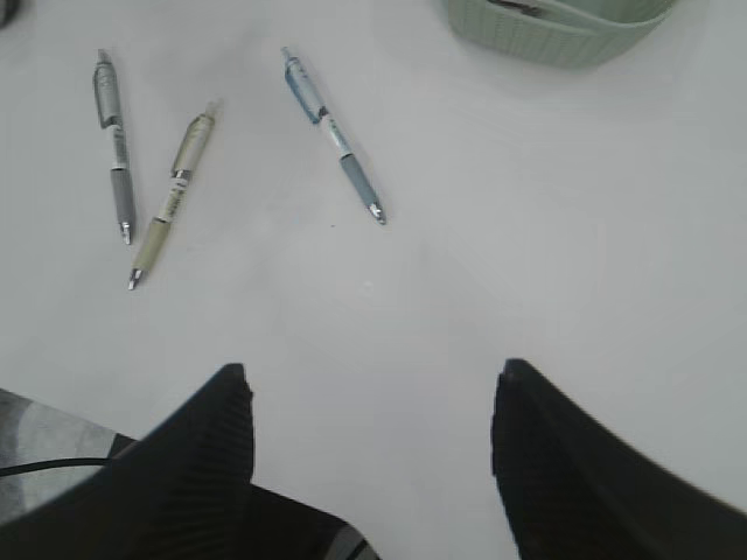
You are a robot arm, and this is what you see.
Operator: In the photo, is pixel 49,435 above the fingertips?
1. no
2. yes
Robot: 1
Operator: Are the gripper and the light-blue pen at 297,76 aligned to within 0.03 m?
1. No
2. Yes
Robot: 1
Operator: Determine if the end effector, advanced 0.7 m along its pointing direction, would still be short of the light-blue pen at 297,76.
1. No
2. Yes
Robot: 1
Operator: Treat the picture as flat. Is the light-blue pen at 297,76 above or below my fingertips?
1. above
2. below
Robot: 1
